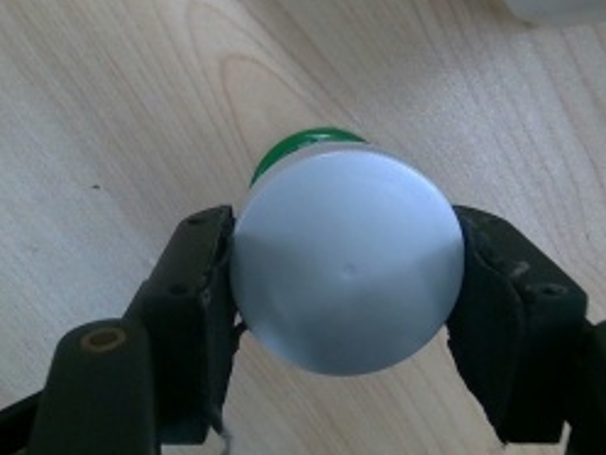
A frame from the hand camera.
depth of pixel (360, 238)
approx. 3.2 inches

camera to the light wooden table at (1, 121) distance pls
approx. 5.2 inches

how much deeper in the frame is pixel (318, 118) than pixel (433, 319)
approx. 1.9 inches

